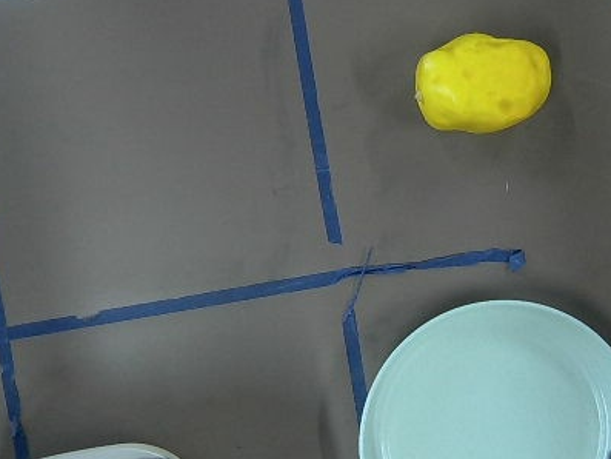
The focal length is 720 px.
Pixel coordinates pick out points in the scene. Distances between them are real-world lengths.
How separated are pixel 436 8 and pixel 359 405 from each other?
0.948 ft

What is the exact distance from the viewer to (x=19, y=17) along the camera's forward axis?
19.88 inches

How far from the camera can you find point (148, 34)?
1.655 ft

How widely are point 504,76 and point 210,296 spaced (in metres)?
0.251

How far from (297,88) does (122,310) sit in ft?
0.659

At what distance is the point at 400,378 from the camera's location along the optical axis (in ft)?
1.648

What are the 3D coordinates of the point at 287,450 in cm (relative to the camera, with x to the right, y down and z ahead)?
(-1.3, 15.9, 52.0)

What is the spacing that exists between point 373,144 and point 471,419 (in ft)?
0.683

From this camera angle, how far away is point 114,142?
509 millimetres

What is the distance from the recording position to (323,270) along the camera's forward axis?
1.680 ft

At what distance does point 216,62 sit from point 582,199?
279 mm

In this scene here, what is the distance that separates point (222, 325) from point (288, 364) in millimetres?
55

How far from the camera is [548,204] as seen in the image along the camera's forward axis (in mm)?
507

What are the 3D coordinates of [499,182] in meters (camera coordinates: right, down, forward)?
(0.139, -0.034, 0.507)

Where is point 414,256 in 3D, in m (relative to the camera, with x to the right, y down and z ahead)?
(0.078, 0.019, 0.511)

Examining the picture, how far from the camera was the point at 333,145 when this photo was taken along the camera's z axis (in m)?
0.507

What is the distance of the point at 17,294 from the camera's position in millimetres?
516

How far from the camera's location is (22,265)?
0.515 m
